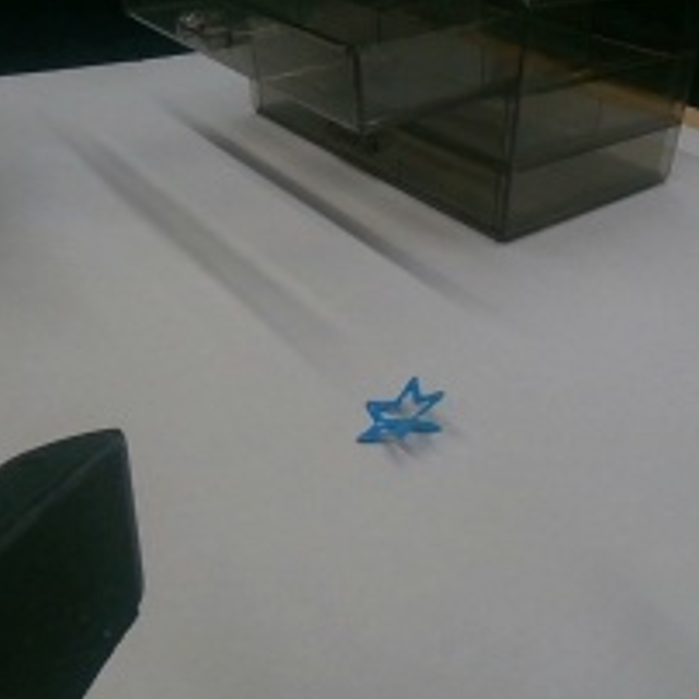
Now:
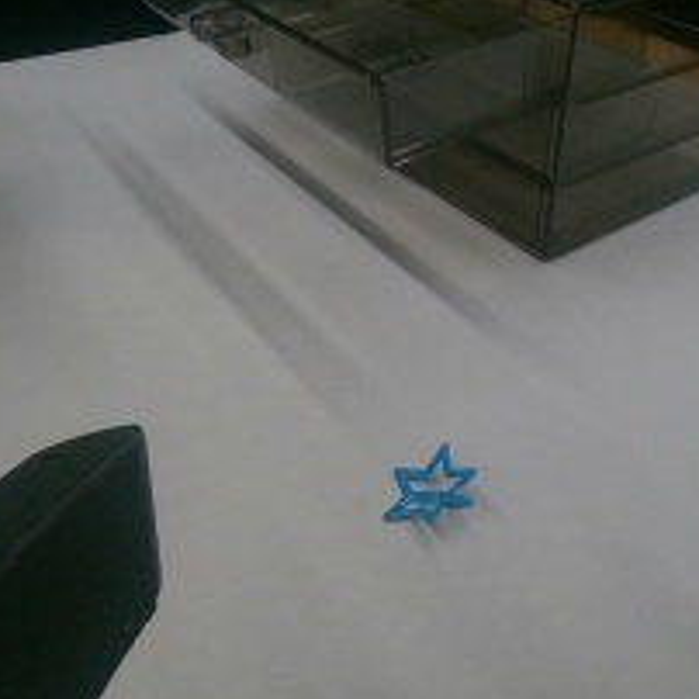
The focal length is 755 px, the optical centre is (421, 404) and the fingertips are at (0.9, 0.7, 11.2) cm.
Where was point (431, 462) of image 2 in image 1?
[401, 393]
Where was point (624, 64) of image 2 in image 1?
[571, 64]
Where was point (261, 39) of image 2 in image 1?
[241, 32]
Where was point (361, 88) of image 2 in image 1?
[334, 65]
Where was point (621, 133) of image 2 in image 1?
[570, 127]
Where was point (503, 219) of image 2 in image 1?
[464, 208]
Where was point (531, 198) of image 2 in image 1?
[488, 192]
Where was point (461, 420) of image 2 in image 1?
[429, 365]
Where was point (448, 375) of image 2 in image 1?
[415, 330]
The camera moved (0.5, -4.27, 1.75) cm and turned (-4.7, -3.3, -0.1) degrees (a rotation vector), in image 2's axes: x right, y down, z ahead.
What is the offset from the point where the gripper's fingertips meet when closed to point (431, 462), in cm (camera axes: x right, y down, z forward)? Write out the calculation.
Match in image 1: (401, 393)
Lens distortion: small
Corrected for the turn = (401, 393) rotated by (4.7, 3.3, 0.1) degrees = (445, 331)
Parallax in y = 331 - 462 = -131 px
Pixels from centre = 331 - 404 = -73 px
Depth = (focal length × move down - pixels from centre × move ahead) / parallax = (755 × (-4.27) - (-73) × 1.75) / (-131) = (-3223.85 - (-127.75)) / (-131) = -3096.1 / (-131) = 23.6 cm
Right of the camera = (x - centre x) × depth / focal length = (431 - 421) × 23.6 / 755 = 0.3 cm
Down from the camera = (y - centre y) × depth / focal length = (462 - 404) × 23.6 / 755 = 1.8 cm
From the fingertips = (right, down, depth) - fingertips = (0.3, 1.8, 23.6) - (0.9, 0.7, 11.2) = (-0.6, 1.1, 12.4) cm
Is that point where the fingertips would close? no
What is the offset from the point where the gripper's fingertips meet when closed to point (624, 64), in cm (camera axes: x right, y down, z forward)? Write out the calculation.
Match in image 1: (571, 64)
Lens distortion: small
Corrected for the turn = (571, 64) rotated by (4.7, 3.3, 0.1) degrees = (625, -19)
Parallax in y = -19 - 64 = -83 px
Pixels from centre = -19 - 404 = -423 px
Depth = (focal length × move down - pixels from centre × move ahead) / parallax = (755 × (-4.27) - (-423) × 1.75) / (-83) = (-3223.85 - (-740.25)) / (-83) = -2483.6 / (-83) = 29.9 cm
Right of the camera = (x - centre x) × depth / focal length = (624 - 421) × 29.9 / 755 = 8.0 cm
Down from the camera = (y - centre y) × depth / focal length = (64 - 404) × 29.9 / 755 = -13.5 cm
From the fingertips = (right, down, depth) - fingertips = (8.0, -13.5, 29.9) - (0.9, 0.7, 11.2) = (7.1, -14.2, 18.7) cm
Is that point where the fingertips would close? no
